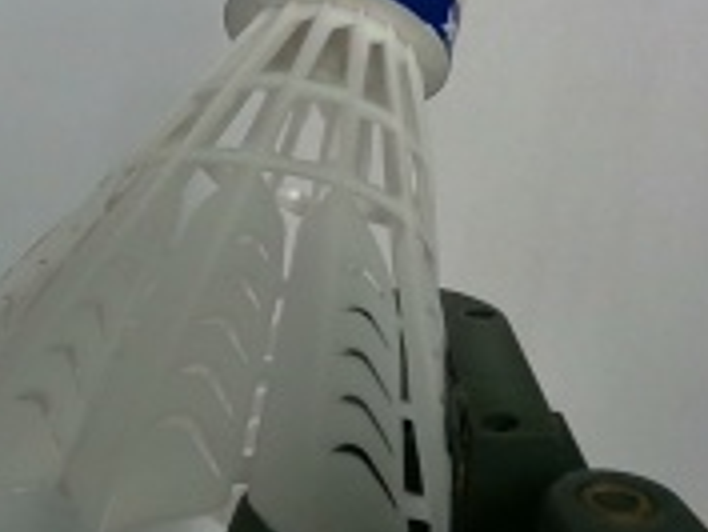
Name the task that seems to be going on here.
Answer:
Handling a shuttlecock
Does the surface at (x=694, y=46) appear closer to the camera than the white plastic shuttlecock near (x=254, y=294) in this picture?
Answer:
no
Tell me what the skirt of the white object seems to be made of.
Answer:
It seems to be made of thin, translucent plastic.
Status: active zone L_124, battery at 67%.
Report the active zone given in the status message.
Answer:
L_124
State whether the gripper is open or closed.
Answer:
I can't tell, because only one dark part of what may be the gripper is visible beside the object.
